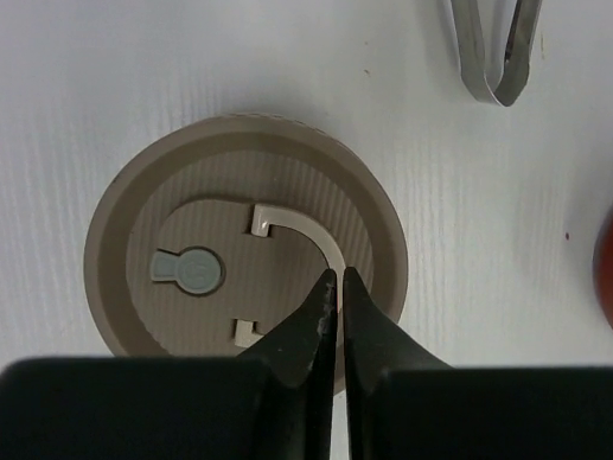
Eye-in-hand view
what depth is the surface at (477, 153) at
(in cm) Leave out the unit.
22.2
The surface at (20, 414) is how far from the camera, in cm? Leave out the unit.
3.4
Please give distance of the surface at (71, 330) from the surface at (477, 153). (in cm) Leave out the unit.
21.9
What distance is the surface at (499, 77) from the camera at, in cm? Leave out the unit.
20.9
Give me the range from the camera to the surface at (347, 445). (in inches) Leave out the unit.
10.3
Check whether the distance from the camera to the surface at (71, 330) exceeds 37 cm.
no
